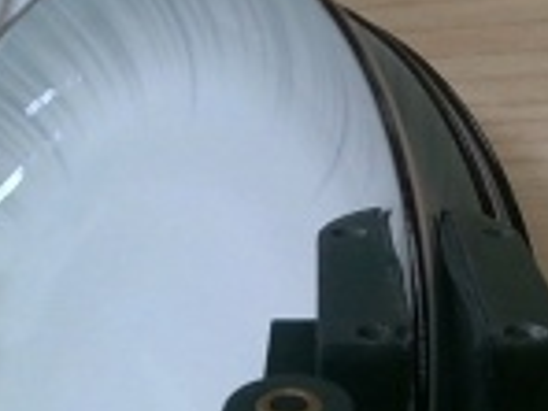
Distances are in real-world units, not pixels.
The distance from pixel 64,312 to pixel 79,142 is 4cm.
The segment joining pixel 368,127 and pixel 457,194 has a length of 2cm.
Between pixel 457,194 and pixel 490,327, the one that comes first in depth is pixel 490,327.
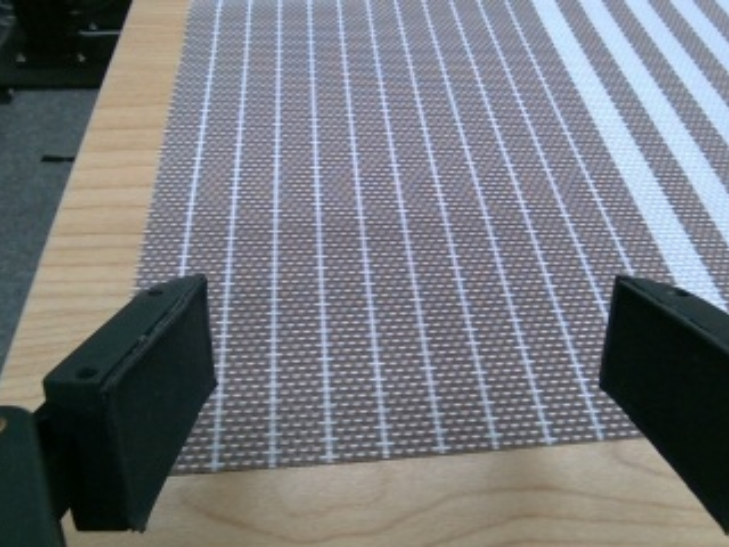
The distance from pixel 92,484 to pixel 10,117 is 133cm.
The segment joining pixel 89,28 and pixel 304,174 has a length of 145cm.
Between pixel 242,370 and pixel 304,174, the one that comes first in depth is pixel 242,370.
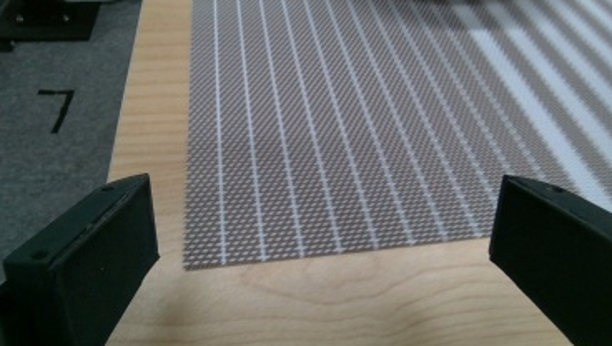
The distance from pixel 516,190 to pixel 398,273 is 5cm.
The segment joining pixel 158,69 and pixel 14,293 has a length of 13cm.
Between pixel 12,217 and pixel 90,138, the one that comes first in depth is pixel 12,217.
